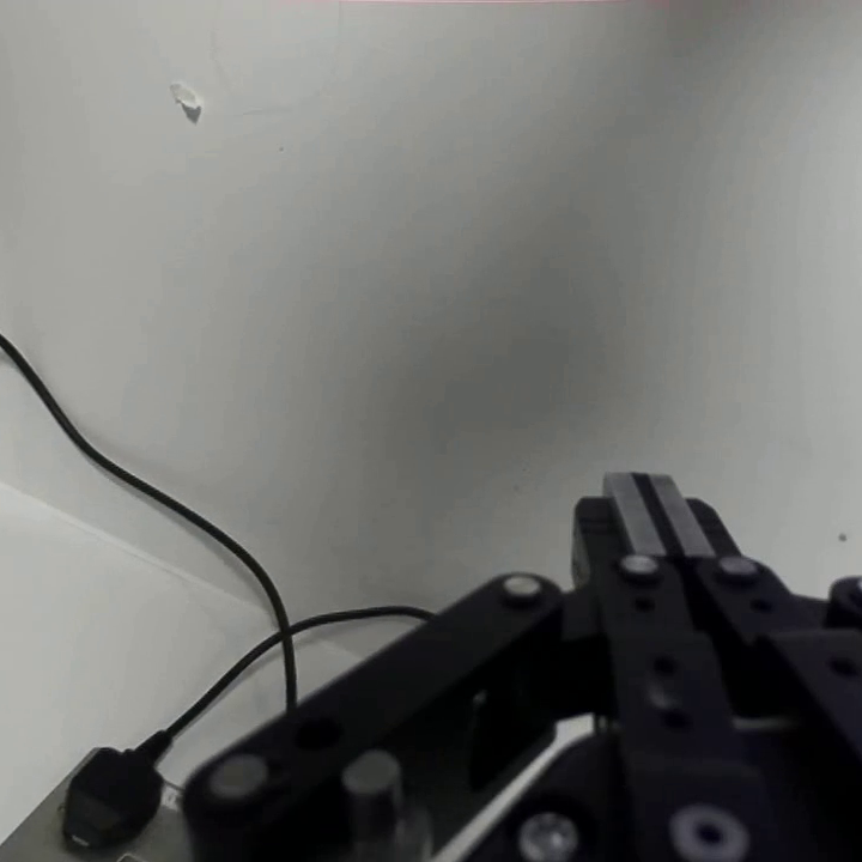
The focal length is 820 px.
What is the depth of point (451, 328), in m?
0.524
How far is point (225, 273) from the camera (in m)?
0.551
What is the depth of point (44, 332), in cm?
60.4
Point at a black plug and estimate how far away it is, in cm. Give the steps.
Pixel: (116, 782)
Edge pixels: (69, 783), (161, 796)
Span in pixels = sqrt((161 - 69)**2 + (796 - 783)**2) = 93 px
Physical span ~ 4.9 cm
Depth = focal length * physical span / span in pixels = 820 * 4.9 / 93 = 43.2 cm
